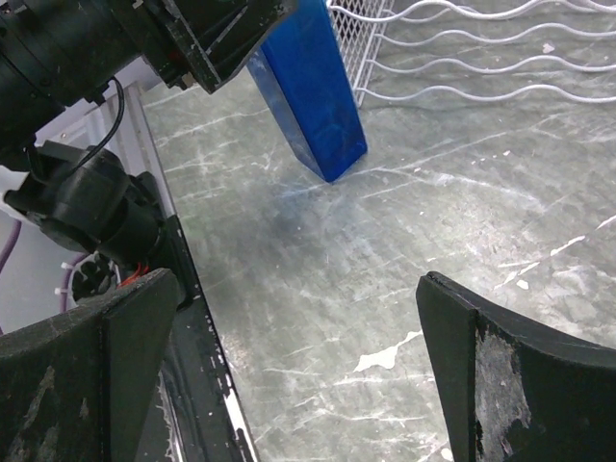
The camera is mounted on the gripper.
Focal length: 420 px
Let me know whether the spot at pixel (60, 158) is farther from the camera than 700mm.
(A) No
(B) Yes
A

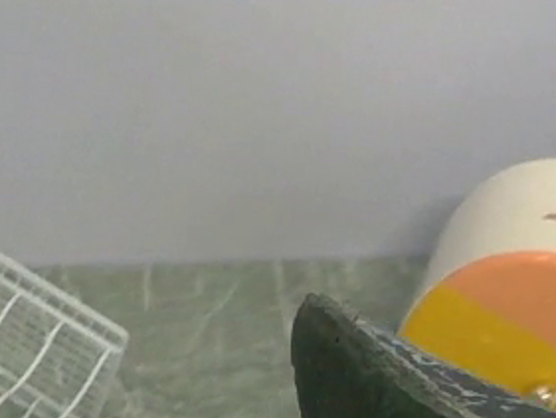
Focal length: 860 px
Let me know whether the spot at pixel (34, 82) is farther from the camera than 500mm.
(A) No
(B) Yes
B

